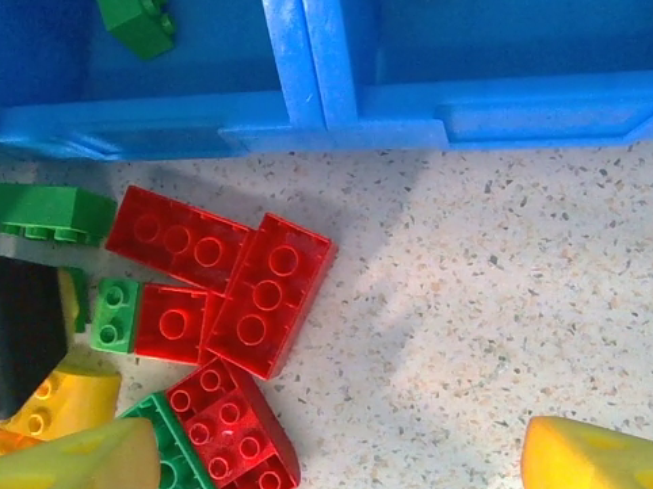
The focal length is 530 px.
Operator: Is more or less of the green brick seen at (x=60, y=213) found on the photo's left half than on its right half?
Robot: More.
Operator: If the photo is rotated 90 degrees clockwise, which ends up farther right: the green brick seen at (x=60, y=213) or the green lego seen at (x=132, y=0)?
Robot: The green lego.
Operator: Measuring in pixels up from the bottom edge of the photo, is the green lego seen at (x=132, y=0) at a lesser height than the green brick seen at (x=60, y=213)?
Robot: No.
Operator: Suppose the green brick seen at (x=60, y=213) is slid to the left in the camera's view while the gripper stays still. Relative to the gripper, is the green brick seen at (x=60, y=213) moving away from it or toward it?
Robot: Away from it.
Operator: With the camera's leftward direction counted as positive, is the sideways correction the gripper needs to line up with the green lego seen at (x=132, y=0) negative or positive?
Robot: Positive.
